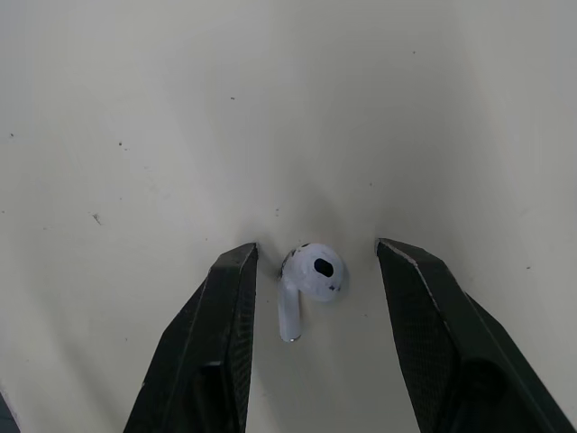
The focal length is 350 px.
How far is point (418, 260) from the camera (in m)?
0.077
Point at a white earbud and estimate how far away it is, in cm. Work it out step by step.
Position in the image: (306, 281)
Edge pixels: (278, 311), (334, 252)
Span in the image = sqrt((334 - 278)^2 + (311 - 252)^2) = 81 px
Actual span ≈ 2.4 cm
Depth = focal length * actual span / span in the image = 350 * 2.4 / 81 = 10.4 cm
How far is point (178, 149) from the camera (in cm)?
9.9
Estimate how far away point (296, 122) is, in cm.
9.6
